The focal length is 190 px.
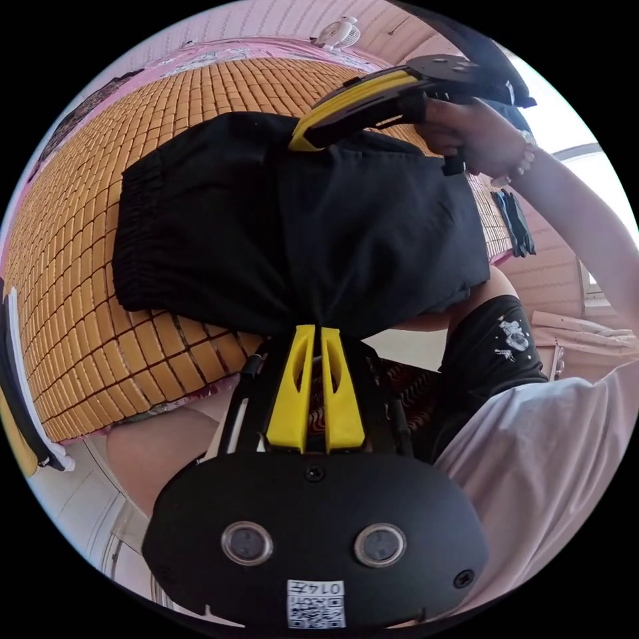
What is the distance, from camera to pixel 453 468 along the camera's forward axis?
13.5 cm

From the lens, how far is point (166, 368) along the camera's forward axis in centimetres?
13.9

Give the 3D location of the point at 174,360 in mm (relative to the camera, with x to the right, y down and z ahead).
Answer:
(-140, 34, 142)

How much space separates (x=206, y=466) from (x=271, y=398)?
3.7cm

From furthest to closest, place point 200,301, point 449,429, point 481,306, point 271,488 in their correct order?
point 481,306 → point 449,429 → point 200,301 → point 271,488

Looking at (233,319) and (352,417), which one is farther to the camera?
(233,319)

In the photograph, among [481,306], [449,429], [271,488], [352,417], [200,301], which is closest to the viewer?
[271,488]

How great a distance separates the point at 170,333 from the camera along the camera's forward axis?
14.0cm

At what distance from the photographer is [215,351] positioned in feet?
0.523

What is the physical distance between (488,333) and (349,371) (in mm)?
322

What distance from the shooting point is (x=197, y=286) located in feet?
0.390

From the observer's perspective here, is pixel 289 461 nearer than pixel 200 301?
Yes

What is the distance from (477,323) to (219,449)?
15.64 inches

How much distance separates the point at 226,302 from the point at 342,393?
10.4 cm

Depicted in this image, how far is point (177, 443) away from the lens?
0.161 meters

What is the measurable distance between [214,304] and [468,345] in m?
0.365

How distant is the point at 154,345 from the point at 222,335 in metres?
0.071

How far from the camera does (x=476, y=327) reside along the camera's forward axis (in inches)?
10.78

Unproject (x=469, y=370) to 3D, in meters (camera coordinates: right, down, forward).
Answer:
(0.233, 0.073, 0.240)

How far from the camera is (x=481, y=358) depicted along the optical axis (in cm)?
23.6

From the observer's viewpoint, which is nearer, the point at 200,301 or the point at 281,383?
the point at 281,383

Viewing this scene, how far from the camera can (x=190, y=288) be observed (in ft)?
0.387

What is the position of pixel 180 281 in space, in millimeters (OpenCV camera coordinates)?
(-107, -32, 115)
